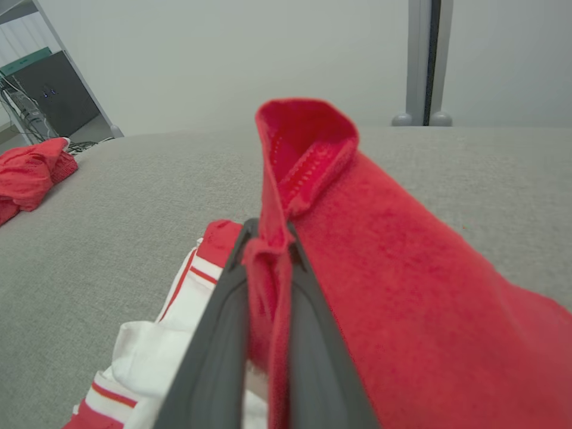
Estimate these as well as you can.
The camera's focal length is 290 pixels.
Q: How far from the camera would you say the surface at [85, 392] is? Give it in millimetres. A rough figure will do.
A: approx. 181mm
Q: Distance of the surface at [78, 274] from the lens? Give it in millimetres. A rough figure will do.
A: approx. 261mm
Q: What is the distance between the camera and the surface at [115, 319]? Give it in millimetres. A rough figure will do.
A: approx. 214mm
